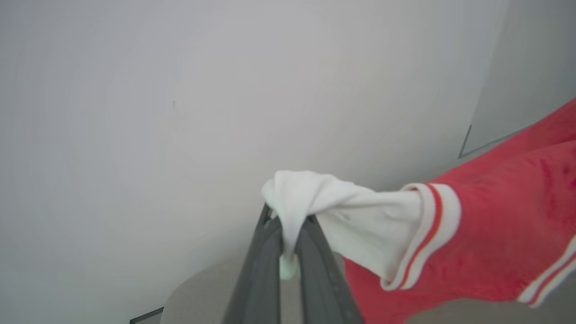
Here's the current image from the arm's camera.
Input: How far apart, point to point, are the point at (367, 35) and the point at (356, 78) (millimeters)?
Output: ~81 millimeters
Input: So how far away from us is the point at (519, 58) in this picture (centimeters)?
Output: The point at (519, 58) sits about 57.1 centimeters away.
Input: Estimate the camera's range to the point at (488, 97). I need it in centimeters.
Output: Maybe 62.0 centimeters.
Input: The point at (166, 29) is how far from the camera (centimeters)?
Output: 32.9 centimeters or so.
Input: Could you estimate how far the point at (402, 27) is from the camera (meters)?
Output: I'd estimate 0.431 meters.
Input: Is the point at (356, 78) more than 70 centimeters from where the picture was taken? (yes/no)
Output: no
